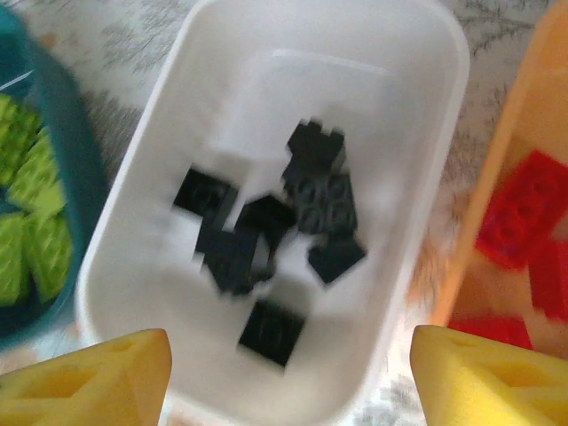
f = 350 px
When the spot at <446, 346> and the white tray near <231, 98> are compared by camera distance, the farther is the white tray near <231, 98>.
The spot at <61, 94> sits 24.2 centimetres from the camera.
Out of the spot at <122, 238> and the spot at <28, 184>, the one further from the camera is the spot at <28, 184>.
